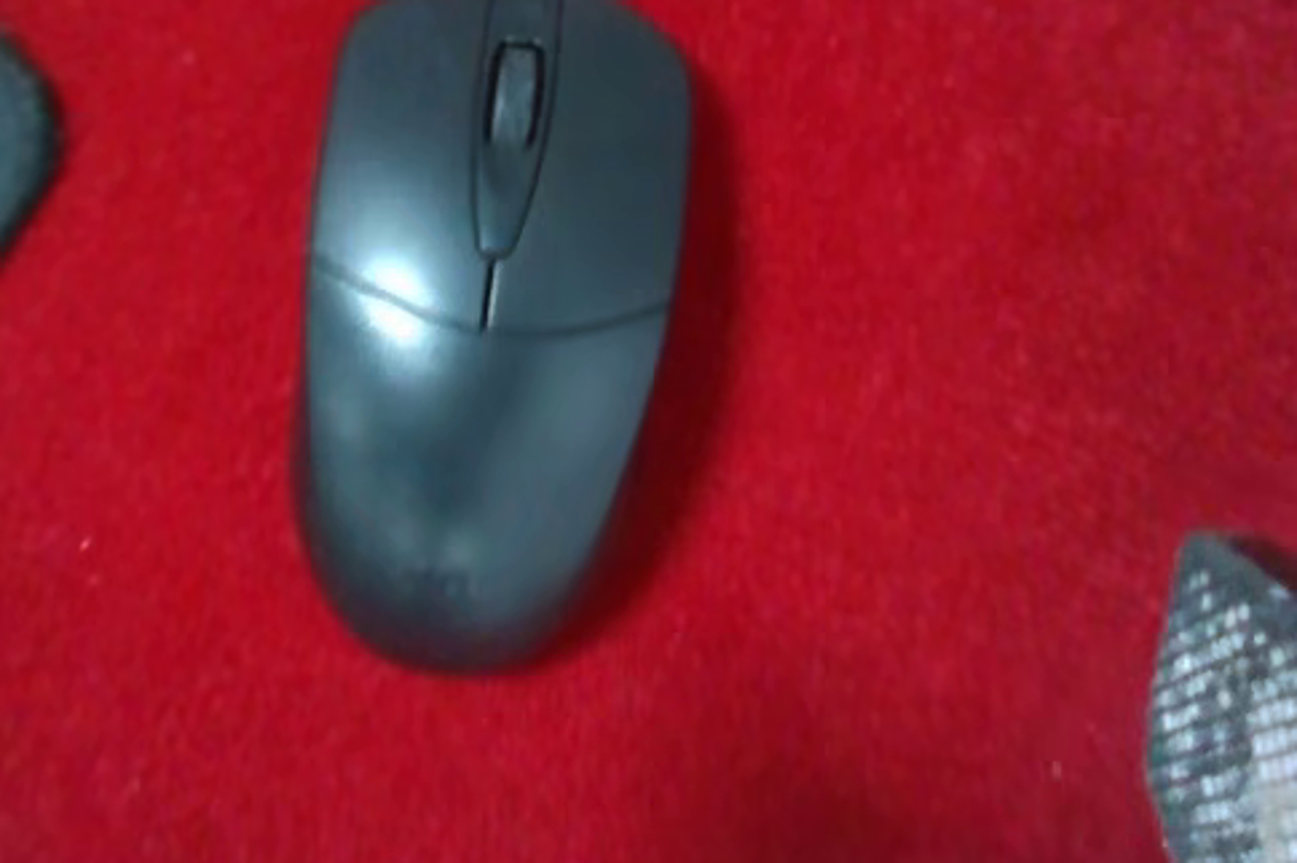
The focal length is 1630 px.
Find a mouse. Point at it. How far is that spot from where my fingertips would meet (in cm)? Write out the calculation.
Where the fingertips would meet: pixel (521, 654), depth ≈ 12.0 cm
Mouse: pixel (497, 221), depth ≈ 24.3 cm
Ahead = object depth - fingertip depth = 24.3 - 12.0 = 12.3 cm
Right of the fingertips ≈ -0.1 cm
Down from the fingertips ≈ -3.4 cm
Total distance = √(ahead² + right² + down²) = √(12.3² + (-0.1)² + (-3.4)²) = 12.8 cm
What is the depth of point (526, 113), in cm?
25.0
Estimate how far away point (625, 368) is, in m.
0.24
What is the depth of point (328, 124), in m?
0.25
